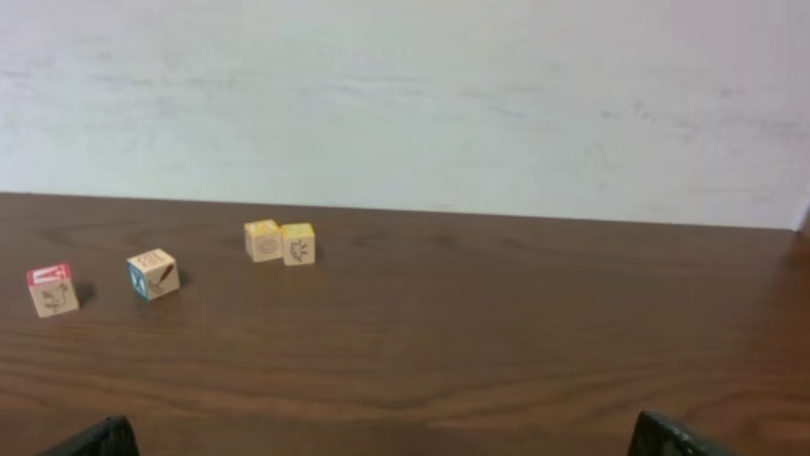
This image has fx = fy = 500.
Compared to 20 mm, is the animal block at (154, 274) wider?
Yes.
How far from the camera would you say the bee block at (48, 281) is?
Approximately 385 mm.
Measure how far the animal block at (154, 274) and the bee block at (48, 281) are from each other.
Approximately 77 mm.
